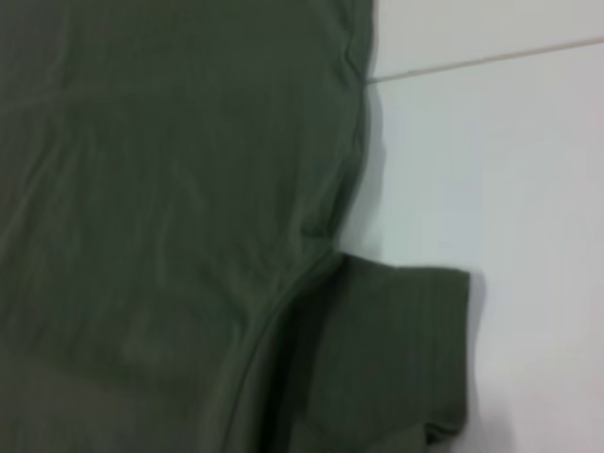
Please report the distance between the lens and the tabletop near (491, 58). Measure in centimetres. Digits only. 33.0
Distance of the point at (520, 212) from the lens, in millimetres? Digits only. 276
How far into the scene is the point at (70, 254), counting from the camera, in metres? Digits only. 0.367
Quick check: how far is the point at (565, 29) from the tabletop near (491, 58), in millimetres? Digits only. 41
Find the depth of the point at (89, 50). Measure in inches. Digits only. 19.0
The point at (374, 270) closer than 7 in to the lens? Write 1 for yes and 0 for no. 0
